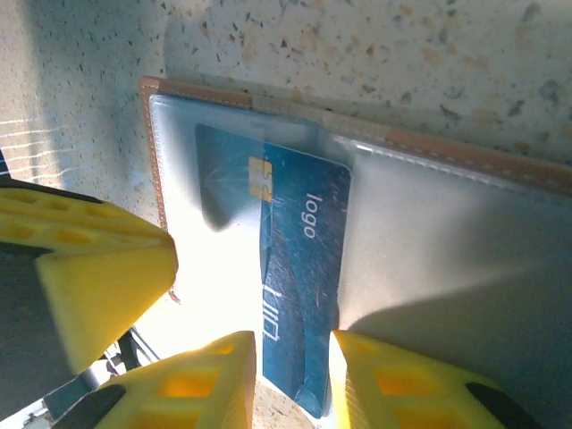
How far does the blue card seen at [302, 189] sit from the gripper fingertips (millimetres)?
42

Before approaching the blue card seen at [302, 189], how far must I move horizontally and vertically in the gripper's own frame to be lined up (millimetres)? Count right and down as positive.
[2, -39]

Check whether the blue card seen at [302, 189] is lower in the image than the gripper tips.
no

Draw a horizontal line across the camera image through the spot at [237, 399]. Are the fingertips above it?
yes

